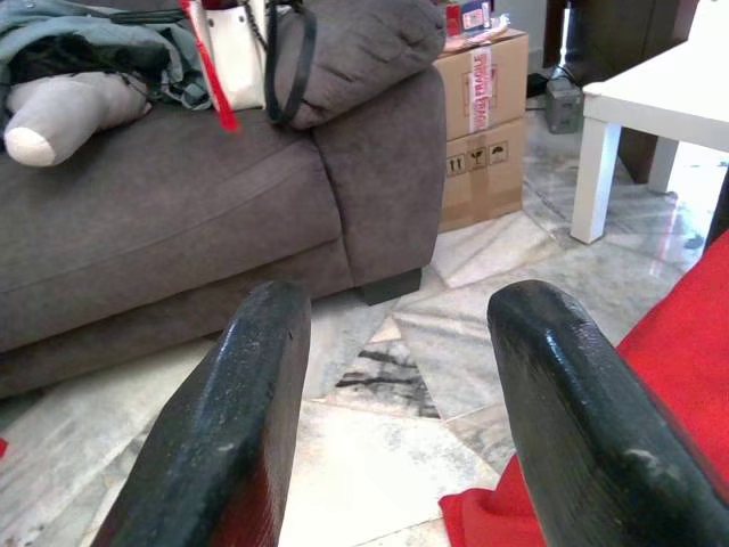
the spot at (x=247, y=238) observed depth (mm) = 741
camera range to the spot at (x=581, y=184) (mm) = 929
depth to the spot at (x=62, y=484) (mm) = 781
